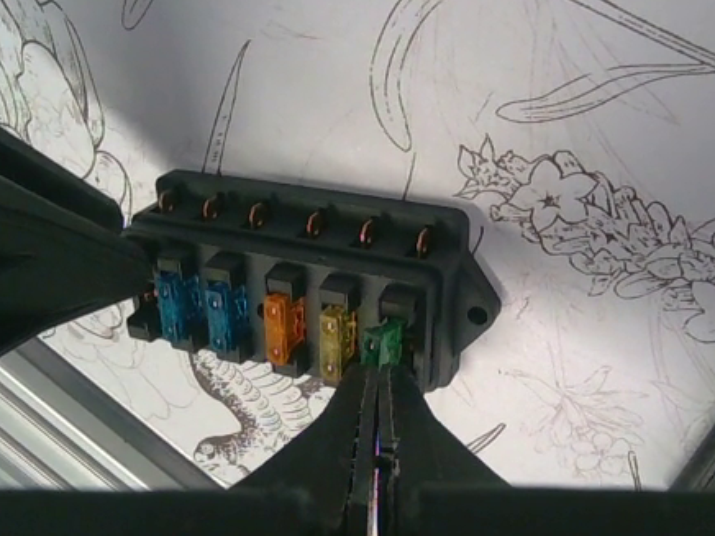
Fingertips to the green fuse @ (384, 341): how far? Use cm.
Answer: 1.0 cm
